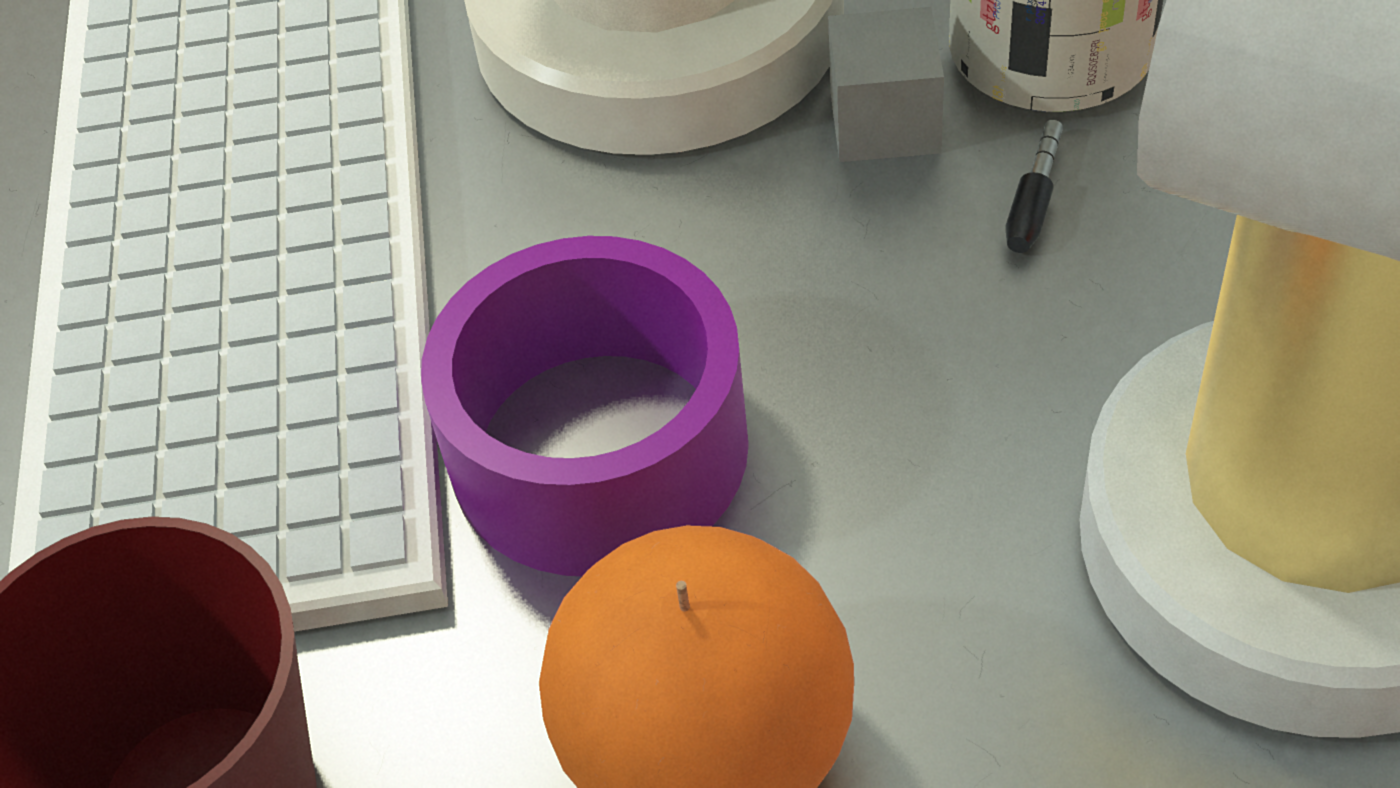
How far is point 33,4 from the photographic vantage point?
0.746 m

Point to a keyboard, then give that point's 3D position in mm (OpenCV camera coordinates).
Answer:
(240, 296), at (-152, -32, 616)

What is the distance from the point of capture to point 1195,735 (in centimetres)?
51.1

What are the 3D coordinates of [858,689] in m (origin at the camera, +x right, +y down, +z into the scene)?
(0.045, 0.084, 0.528)

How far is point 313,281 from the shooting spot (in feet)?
2.028

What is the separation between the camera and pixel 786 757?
45.8 centimetres

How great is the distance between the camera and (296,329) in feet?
1.987

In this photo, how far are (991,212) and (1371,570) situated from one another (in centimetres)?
19.9

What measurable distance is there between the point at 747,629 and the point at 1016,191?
23.4cm

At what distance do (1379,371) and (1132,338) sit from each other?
0.174 m

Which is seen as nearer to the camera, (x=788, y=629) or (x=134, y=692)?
(x=788, y=629)

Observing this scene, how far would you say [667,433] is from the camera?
529 mm

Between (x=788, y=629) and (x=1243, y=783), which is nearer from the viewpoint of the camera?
(x=788, y=629)

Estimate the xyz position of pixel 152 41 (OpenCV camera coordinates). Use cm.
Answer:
(-20.6, -13.2, 70.0)

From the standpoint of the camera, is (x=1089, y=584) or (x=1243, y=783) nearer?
(x=1243, y=783)

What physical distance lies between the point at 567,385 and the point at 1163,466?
19.2cm

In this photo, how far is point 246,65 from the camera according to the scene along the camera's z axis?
687mm

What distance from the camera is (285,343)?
0.606m
